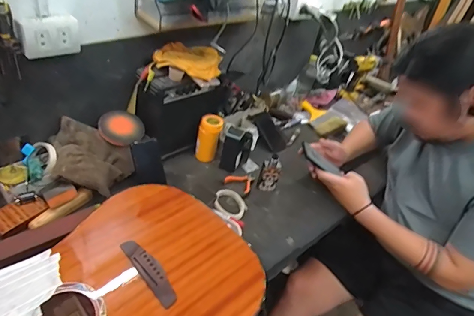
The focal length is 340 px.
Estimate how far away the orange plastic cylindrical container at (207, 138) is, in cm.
106.4
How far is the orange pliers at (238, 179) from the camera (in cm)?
102.6
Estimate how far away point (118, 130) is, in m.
0.938
